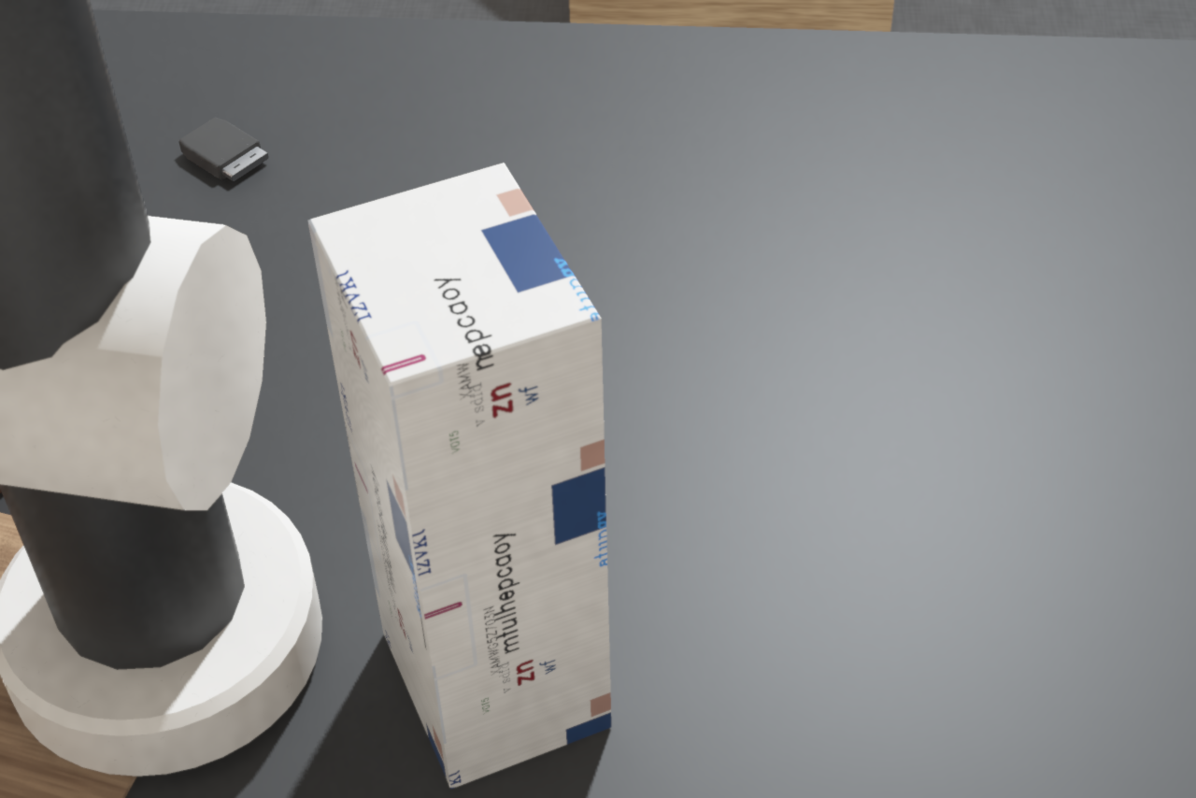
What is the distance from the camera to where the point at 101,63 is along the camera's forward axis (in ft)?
1.63

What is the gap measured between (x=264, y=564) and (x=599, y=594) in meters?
0.15

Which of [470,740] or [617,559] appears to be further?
[617,559]

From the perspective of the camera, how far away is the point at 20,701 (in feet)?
2.13

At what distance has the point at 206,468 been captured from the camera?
576mm

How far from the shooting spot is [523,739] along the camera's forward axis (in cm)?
65.4

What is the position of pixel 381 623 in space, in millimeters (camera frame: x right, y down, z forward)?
(-84, 87, 700)

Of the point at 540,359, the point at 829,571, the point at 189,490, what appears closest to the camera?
the point at 540,359

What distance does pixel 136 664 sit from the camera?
2.133 ft

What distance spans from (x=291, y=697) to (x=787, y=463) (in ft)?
0.75

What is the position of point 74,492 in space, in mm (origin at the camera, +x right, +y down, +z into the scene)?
(-164, 29, 565)

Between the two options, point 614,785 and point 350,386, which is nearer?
point 350,386

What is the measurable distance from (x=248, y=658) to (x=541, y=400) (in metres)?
0.19

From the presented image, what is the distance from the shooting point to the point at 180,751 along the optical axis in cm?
65.0

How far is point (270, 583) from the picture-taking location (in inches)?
26.64

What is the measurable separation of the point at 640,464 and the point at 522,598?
0.18 meters

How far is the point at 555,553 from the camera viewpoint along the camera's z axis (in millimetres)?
584

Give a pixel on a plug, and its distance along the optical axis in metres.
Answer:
[222, 149], 0.894 metres
